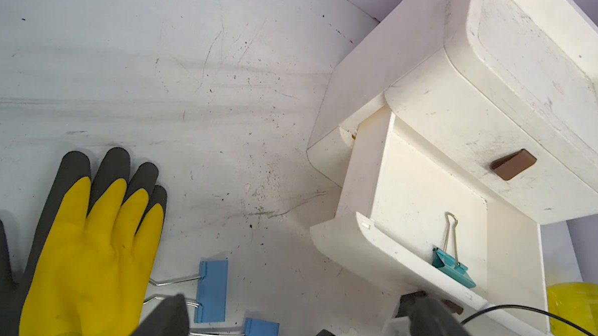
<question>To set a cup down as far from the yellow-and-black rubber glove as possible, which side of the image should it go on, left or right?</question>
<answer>right</answer>
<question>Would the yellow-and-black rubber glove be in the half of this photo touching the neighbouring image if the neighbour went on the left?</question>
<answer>yes</answer>
